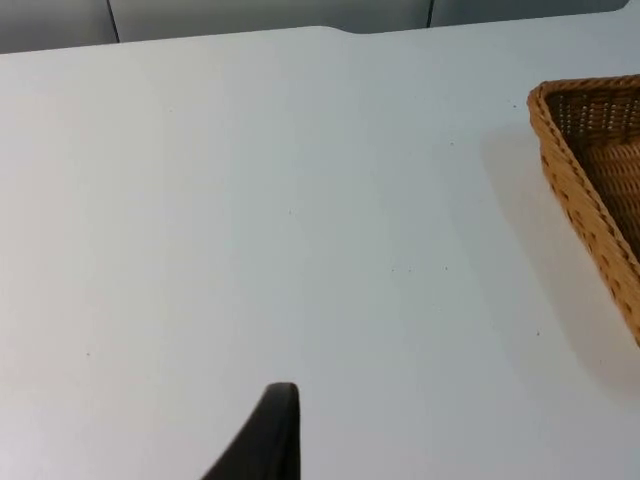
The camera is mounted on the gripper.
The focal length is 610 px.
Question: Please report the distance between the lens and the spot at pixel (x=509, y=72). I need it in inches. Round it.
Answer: Its depth is about 28 in.

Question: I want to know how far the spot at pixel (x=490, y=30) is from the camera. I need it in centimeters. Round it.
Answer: Estimated at 76 cm.

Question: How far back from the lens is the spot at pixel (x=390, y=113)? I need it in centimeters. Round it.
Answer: About 65 cm from the camera.

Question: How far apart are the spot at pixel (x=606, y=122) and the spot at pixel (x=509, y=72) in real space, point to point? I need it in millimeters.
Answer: Approximately 147 mm.

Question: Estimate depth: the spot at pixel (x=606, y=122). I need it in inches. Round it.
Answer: 23 in from the camera.

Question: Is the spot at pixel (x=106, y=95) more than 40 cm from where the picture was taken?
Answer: Yes

